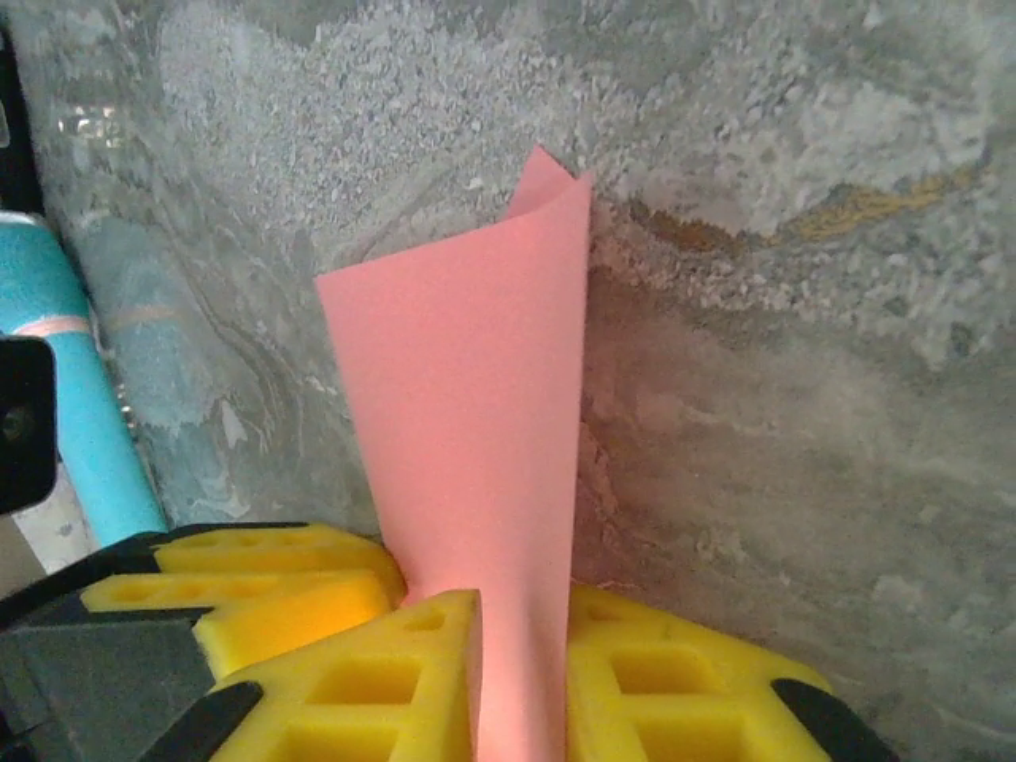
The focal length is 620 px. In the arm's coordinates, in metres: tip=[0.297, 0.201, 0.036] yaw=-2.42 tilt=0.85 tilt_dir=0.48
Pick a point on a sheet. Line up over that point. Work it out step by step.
Sheet: pixel (459, 399)
Going straight down, the gripper lands at: (603, 565)
Offset right in the picture ~ -0.033 m
Offset up in the picture ~ 0.023 m
Picture right, in the arm's axes = (cos(yaw), sin(yaw)) = (cos(-2.42), sin(-2.42)) = (-0.751, -0.661)
Picture up, in the arm's axes = (-sin(yaw), cos(yaw)) = (0.661, -0.751)
Move = offset right * picture right + offset up * picture up = -0.033 * (-0.751, -0.661) + 0.023 * (0.661, -0.751) = (0.040, 0.005) m
Target = tip + move = (0.297, 0.201) + (0.040, 0.005) = (0.337, 0.206) m
Length of the move = sqrt(0.040**2 + 0.005**2) = 0.040 m
Already lined up (within 0.02 m)? 0.040 >= 0.02, so no
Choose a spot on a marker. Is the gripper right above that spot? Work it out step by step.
Marker: pixel (72, 381)
Going straight down, the gripper lands at: (603, 565)
Offset right in the picture ~ -0.332 m
Offset up in the picture ~ -0.023 m, ignoring height (the point only appears above the landing spot because of the viewpoint)
Picture right, in the arm's axes = (cos(yaw), sin(yaw)) = (cos(-2.42), sin(-2.42)) = (-0.751, -0.661)
Picture up, in the arm's axes = (-sin(yaw), cos(yaw)) = (0.661, -0.751)
Move = offset right * picture right + offset up * picture up = -0.332 * (-0.751, -0.661) + (-0.023) * (0.661, -0.751) = (0.234, 0.237) m
Target = tip + move = (0.297, 0.201) + (0.234, 0.237) = (0.531, 0.438) m
Length of the move = sqrt(0.234**2 + 0.237**2) = 0.333 m
Lined up (within 0.02 m)? 0.333 >= 0.02, so no
